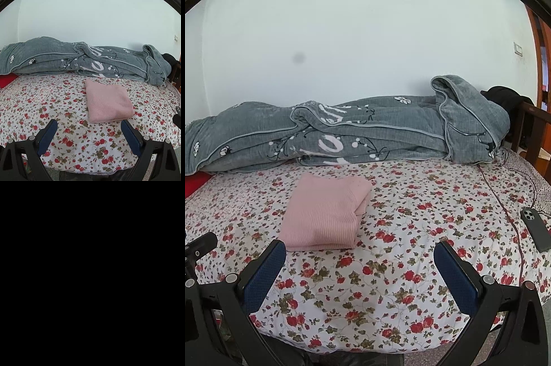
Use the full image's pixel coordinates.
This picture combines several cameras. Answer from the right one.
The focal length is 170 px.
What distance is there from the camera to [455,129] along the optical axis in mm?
580

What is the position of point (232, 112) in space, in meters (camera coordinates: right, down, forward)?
(-0.673, -0.367, 0.626)

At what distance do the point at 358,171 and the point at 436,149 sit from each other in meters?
0.318

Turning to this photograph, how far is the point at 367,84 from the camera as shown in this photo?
0.825 meters

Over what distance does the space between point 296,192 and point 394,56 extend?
830 millimetres

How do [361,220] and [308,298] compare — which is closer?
[308,298]

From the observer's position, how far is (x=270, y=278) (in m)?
0.081

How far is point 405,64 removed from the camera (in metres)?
0.762

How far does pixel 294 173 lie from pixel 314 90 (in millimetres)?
519

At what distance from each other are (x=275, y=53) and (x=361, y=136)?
0.781 m

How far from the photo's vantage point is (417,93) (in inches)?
33.20

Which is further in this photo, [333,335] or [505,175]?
[505,175]

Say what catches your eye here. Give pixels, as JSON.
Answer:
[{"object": "dark phone", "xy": [537, 229]}]

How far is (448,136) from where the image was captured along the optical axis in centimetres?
59.8

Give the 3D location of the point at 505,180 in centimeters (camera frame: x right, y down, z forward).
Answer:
(51.3, -1.9, 50.2)

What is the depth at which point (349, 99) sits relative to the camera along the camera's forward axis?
0.866 m

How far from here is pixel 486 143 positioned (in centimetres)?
54.0

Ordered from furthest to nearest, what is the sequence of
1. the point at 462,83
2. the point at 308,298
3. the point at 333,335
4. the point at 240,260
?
the point at 462,83
the point at 240,260
the point at 308,298
the point at 333,335
